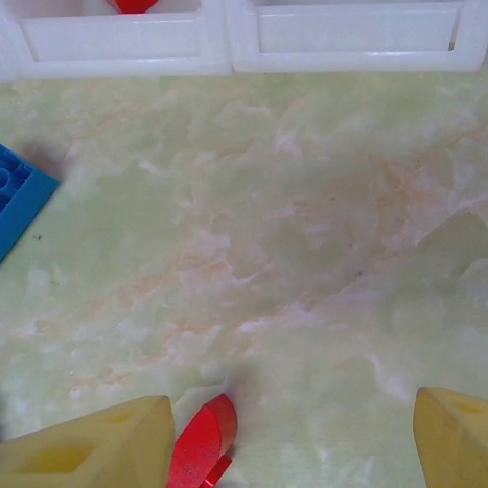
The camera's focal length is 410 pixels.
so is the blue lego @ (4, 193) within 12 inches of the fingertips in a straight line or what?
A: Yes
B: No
A: Yes
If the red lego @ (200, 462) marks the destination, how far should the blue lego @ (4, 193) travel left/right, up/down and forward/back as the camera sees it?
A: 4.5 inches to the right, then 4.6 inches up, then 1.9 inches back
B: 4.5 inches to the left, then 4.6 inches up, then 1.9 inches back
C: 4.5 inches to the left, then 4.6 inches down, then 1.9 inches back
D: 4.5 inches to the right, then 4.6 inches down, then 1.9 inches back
D: 4.5 inches to the right, then 4.6 inches down, then 1.9 inches back
